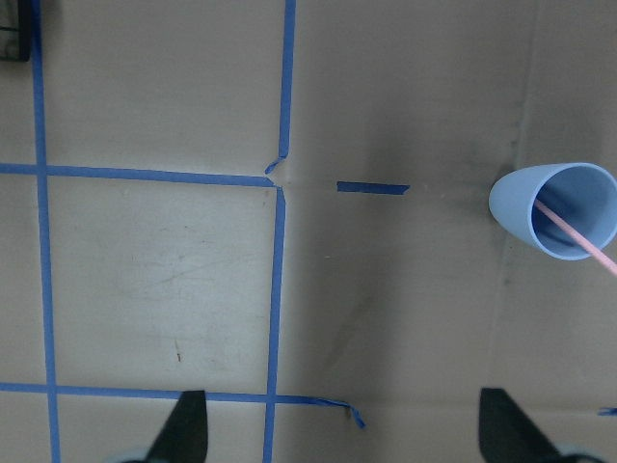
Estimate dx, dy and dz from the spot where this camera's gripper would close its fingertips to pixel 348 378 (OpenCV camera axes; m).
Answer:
(0.028, 0.104, 0.331)

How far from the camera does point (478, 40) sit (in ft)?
1.42

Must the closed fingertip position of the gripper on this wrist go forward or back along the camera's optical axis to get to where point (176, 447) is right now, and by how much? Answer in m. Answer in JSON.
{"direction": "back", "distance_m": 0.047}

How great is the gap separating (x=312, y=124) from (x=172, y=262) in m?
0.20

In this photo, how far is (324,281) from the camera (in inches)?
18.55

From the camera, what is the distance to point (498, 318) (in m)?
0.48

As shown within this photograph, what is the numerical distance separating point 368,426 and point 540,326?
0.22 meters

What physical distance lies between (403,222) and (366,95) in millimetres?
132

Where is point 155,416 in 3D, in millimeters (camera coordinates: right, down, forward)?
(-174, 206, 495)

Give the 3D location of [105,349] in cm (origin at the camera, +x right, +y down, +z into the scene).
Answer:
(-22.3, 12.8, 48.0)

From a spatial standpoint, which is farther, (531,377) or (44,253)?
(531,377)

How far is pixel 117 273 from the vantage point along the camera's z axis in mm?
465

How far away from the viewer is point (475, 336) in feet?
1.59

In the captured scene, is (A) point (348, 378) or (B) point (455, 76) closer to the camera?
(B) point (455, 76)

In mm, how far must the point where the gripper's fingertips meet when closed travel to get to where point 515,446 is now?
59

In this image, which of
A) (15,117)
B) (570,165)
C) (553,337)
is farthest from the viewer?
(553,337)

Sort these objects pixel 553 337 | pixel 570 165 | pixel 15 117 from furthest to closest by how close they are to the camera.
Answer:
pixel 553 337 → pixel 15 117 → pixel 570 165

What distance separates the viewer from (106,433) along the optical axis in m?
0.50

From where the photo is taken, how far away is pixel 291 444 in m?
0.50

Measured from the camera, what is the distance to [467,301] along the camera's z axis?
0.48 metres

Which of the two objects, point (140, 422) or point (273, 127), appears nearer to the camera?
point (273, 127)

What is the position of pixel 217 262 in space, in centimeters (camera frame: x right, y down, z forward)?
(-9.9, 3.3, 46.5)

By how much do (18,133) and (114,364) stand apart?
0.26 m

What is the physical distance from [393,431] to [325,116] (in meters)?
0.35

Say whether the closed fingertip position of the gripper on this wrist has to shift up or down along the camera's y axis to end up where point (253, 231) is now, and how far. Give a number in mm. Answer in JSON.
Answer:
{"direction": "up", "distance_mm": 58}

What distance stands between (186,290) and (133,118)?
18.2cm

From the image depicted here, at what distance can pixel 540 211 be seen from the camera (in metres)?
0.45
